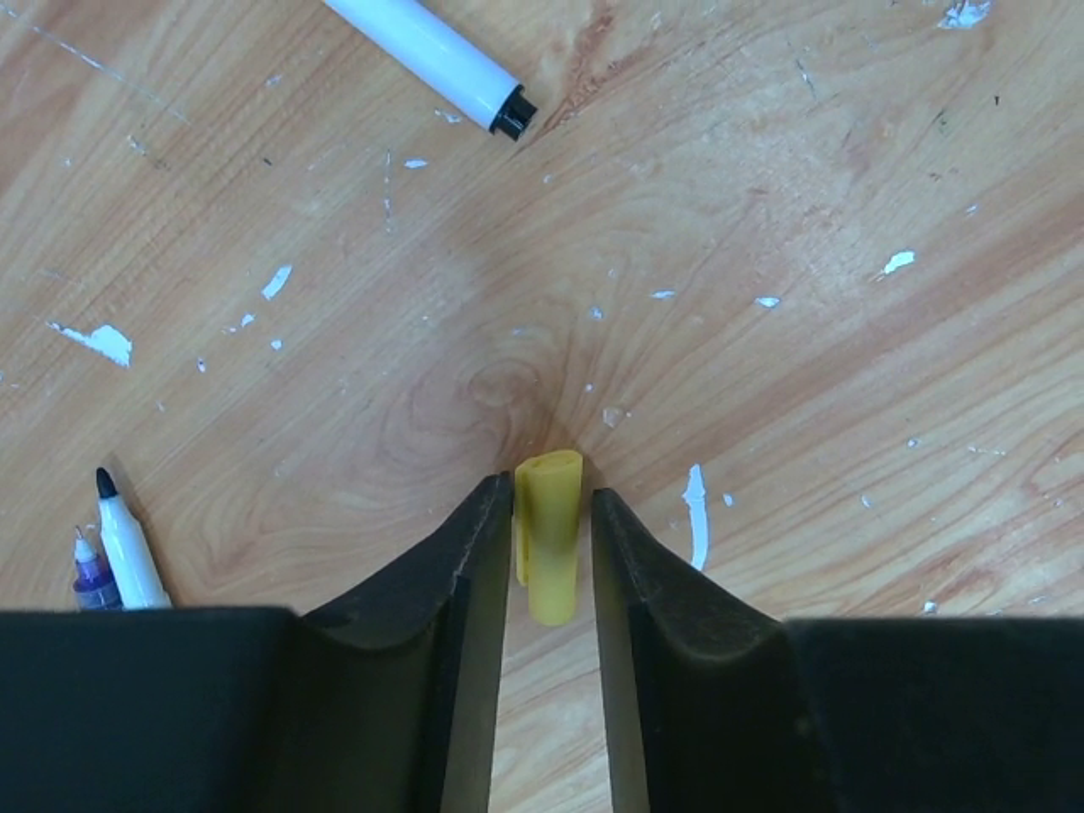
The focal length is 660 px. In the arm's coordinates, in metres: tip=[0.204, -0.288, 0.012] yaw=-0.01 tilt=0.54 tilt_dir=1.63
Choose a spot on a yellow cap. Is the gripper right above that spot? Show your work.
Yellow cap: at (547, 481)
Spot straight below the gripper: (549, 494)
Gap right in the picture ≈ 0.001 m
Gap up in the picture ≈ 0.006 m
Picture right, in the arm's axes = (cos(yaw), sin(yaw)) = (cos(-0.01), sin(-0.01)) = (1.000, -0.010)
Picture up, in the arm's axes = (-sin(yaw), cos(yaw)) = (0.010, 1.000)
Move = gap right * picture right + gap up * picture up = 0.001 * (1.000, -0.010) + 0.006 * (0.010, 1.000) = (0.001, 0.006) m
Goal = tip + move = (0.204, -0.288) + (0.001, 0.006) = (0.205, -0.282) m
Distance to move = sqrt(0.001^2 + 0.006^2) = 0.006 m
Lined up (within 0.02 m)? 0.006 < 0.02, so yes
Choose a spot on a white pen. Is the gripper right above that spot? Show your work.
White pen: at (141, 588)
Spot straight below the gripper: (549, 494)
Gap right in the picture ≈ -0.097 m
Gap up in the picture ≈ -0.027 m
Picture right, in the arm's axes = (cos(yaw), sin(yaw)) = (cos(-0.01), sin(-0.01)) = (1.000, -0.010)
Picture up, in the arm's axes = (-sin(yaw), cos(yaw)) = (0.010, 1.000)
Move = gap right * picture right + gap up * picture up = -0.097 * (1.000, -0.010) + (-0.027) * (0.010, 1.000) = (-0.097, -0.026) m
Goal = tip + move = (0.204, -0.288) + (-0.097, -0.026) = (0.107, -0.314) m
Distance to move = sqrt((-0.097)^2 + (-0.026)^2) = 0.100 m
Lined up (within 0.02 m)? 0.100 >= 0.02, so no
